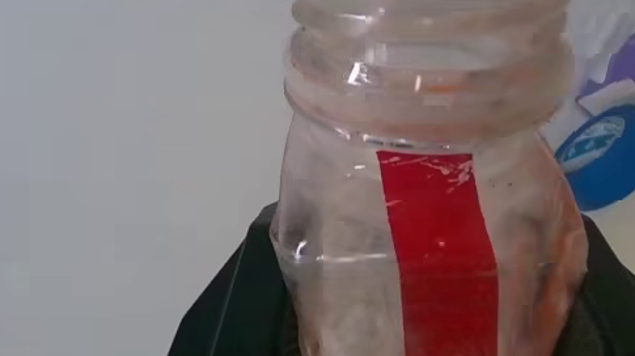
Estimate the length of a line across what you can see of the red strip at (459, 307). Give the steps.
True size ≈ 1.2 cm
Edges: (403, 314), (497, 304)
Size in the image = sqrt((497 - 403)^2 + (314 - 304)^2) = 95 px
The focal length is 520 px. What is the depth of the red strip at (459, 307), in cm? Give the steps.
Depth = focal length * true size / size in the image = 520 * 1.2 / 95 = 6.6 cm
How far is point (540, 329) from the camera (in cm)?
6.8
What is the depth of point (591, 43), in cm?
58.0
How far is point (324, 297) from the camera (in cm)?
6.7
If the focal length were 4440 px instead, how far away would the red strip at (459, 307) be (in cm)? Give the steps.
Depth = focal length * true size / size in the image = 4440 * 1.2 / 95 = 56.1 cm
